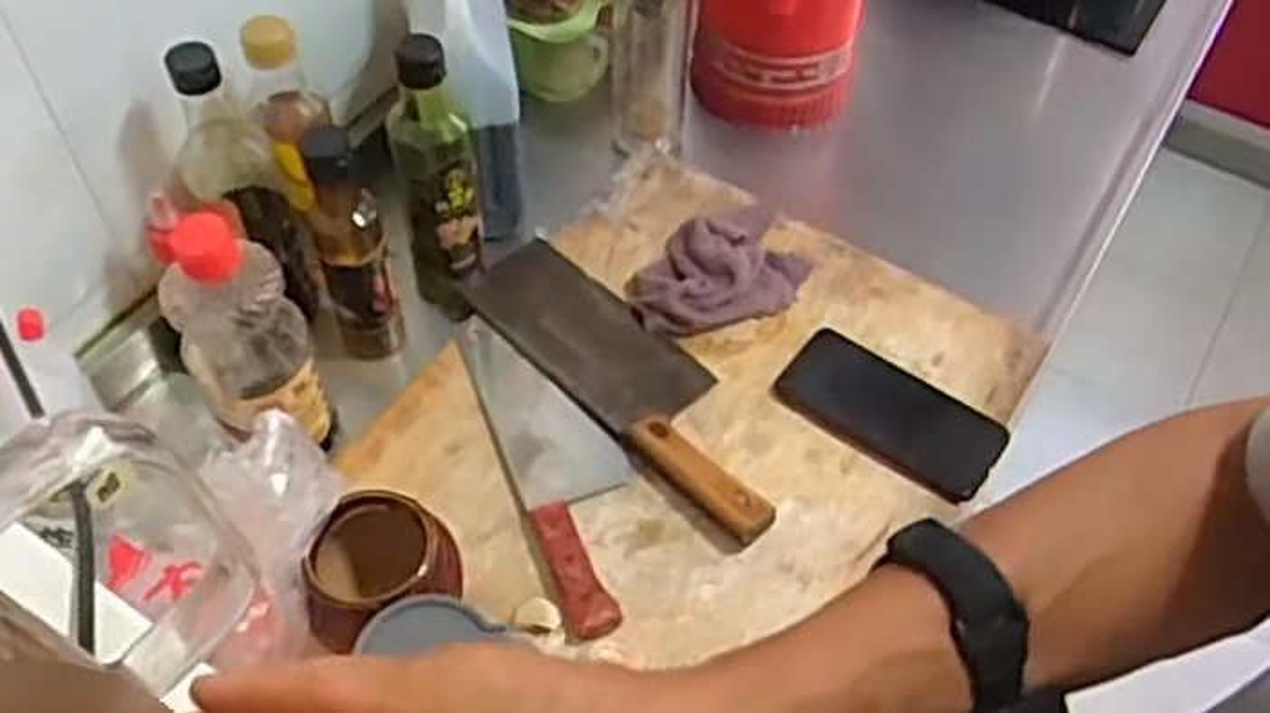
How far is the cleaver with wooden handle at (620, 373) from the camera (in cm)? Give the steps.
Endpoints: (476, 273), (775, 519)
Real size ≈ 29.0 cm
Apparent size = √((775 − 476)² + (519 − 273)²) = 387 px
Focal length ≈ 1140 px
Depth = focal length × real size / apparent size = 1140 × 29.0 / 387 = 85.4 cm
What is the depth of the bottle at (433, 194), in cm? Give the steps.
Endpoints: (408, 34), (466, 319)
Real size ≈ 21.0 cm
Apparent size = √((466 − 408)² + (319 − 34)²) = 291 px
Depth = focal length × real size / apparent size = 1140 × 21.0 / 291 = 82.3 cm
